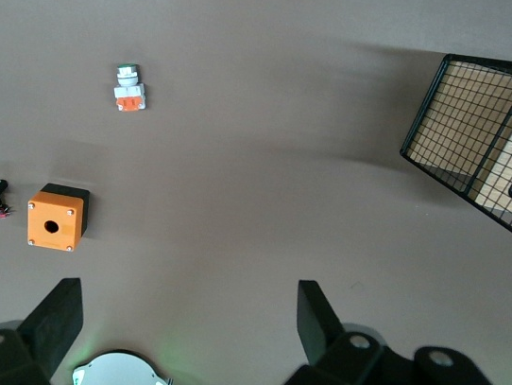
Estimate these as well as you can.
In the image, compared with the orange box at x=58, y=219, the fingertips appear lower.
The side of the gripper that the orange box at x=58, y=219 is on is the left.
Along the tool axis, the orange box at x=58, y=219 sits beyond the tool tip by 37.5 cm.
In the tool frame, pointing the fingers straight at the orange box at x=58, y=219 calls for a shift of 22.0 cm to the left and 5.7 cm down.
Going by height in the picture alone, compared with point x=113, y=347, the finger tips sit higher.
